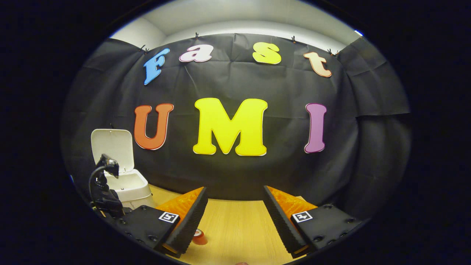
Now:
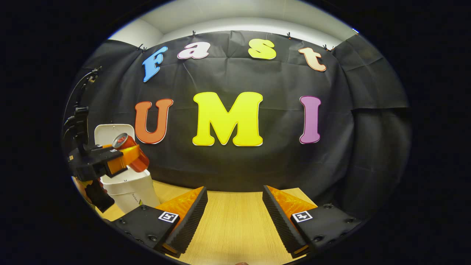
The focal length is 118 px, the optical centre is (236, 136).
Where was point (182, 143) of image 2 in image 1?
[182, 151]
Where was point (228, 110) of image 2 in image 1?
[231, 118]
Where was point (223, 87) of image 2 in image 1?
[226, 93]
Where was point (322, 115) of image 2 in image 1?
[327, 123]
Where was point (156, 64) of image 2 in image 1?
[157, 66]
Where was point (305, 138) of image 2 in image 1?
[310, 148]
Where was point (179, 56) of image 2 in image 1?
[181, 58]
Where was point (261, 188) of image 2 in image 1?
[263, 197]
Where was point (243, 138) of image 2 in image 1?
[246, 147]
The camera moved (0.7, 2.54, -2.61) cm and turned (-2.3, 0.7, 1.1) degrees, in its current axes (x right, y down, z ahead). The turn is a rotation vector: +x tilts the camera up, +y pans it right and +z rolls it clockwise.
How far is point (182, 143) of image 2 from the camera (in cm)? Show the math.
Match in image 1: (182, 151)
Lens distortion: small
Corrected for the turn = (182, 151) rotated by (2.3, -0.7, -1.1) degrees = (181, 147)
Disparity in y = 147 − 143 = 4 px, too small to triangulate
Depth ≈ 60.7 cm
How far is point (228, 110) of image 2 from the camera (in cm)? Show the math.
Match in image 1: (231, 118)
Lens distortion: small
Corrected for the turn = (231, 118) rotated by (2.3, -0.7, -1.1) degrees = (229, 113)
Disparity in y = 113 − 110 = 3 px, too small to triangulate
Depth ≈ 59.5 cm
